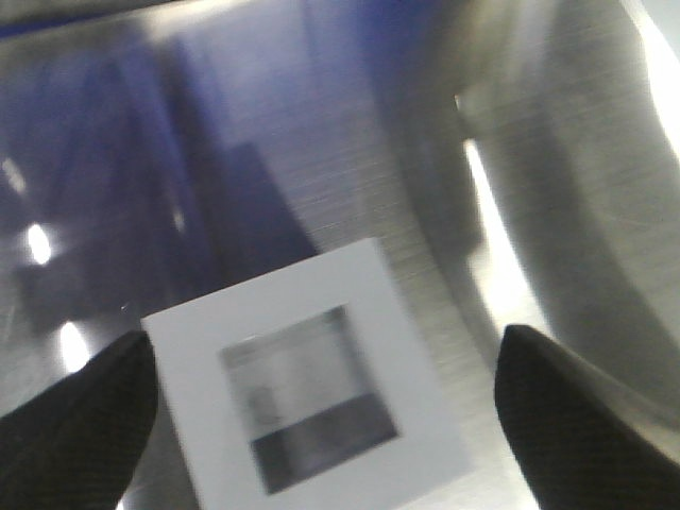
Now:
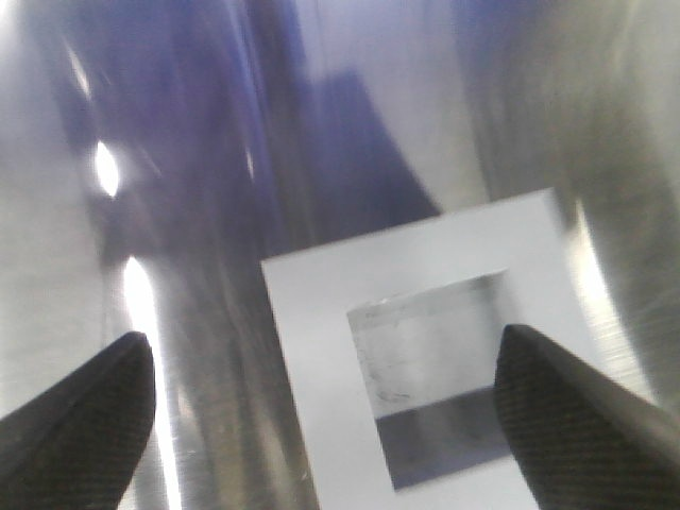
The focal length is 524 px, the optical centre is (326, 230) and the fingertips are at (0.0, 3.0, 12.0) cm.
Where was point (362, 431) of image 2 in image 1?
[238, 453]
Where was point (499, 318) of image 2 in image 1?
[350, 344]
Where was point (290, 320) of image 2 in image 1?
[173, 363]
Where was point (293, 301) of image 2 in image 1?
[174, 347]
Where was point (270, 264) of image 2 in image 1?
[153, 318]
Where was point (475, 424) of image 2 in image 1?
[336, 434]
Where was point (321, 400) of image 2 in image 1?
[202, 430]
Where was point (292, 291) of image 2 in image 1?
[173, 339]
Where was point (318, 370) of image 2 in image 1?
[197, 404]
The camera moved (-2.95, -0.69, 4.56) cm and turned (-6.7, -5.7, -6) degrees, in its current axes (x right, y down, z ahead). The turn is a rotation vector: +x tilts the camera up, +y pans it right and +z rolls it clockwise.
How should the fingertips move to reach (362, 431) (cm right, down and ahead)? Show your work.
In image 1: (238, 453)
Lens distortion: small
With the camera's turn undone = (238, 453) rotated by (6.7, 5.7, 6) degrees = (275, 374)
Disparity in x = 275 - 362 = -87 px
Pixels from centre = 275 - 326 = -51 px
Depth = (focal length × move right - pixels from centre × move ahead) / disparity = (524 × (-2.95) - (-51) × 4.56) / (-87) = (-1545.8 - (-232.56)) / (-87) = -1313.24 / (-87) = 15.1 cm
Right of the camera = (x - centre x) × depth / focal length = (362 - 326) × 15.1 / 524 = 1.0 cm
Down from the camera = (y - centre y) × depth / focal length = (431 - 230) × 15.1 / 524 = 5.8 cm
From the fingertips = (right, down, depth) - fingertips = (1.0, 5.8, 15.1) - (0.0, 3.0, 12.0) = (1.0, 2.8, 3.1) cm
If I closed now, would that point be between the fingertips? no
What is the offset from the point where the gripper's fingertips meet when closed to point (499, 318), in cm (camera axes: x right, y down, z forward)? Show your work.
In image 1: (350, 344)
Lens distortion: small
With the camera's turn undone = (350, 344) rotated by (6.7, 5.7, 6) degrees = (393, 286)
Disparity in x = 393 - 499 = -106 px
Pixels from centre = 393 - 326 = 67 px
Depth = (focal length × move right - pixels from centre × move ahead) / disparity = (524 × (-2.95) - 67 × 4.56) / (-106) = (-1545.8 - 305.52) / (-106) = -1851.32 / (-106) = 17.5 cm
Right of the camera = (x - centre x) × depth / focal length = (499 - 326) × 17.5 / 524 = 5.8 cm
Down from the camera = (y - centre y) × depth / focal length = (318 - 230) × 17.5 / 524 = 2.9 cm
From the fingertips = (right, down, depth) - fingertips = (5.8, 2.9, 17.5) - (0.0, 3.0, 12.0) = (5.8, -0.1, 5.5) cm
If I closed now, would that point be between the fingertips? no
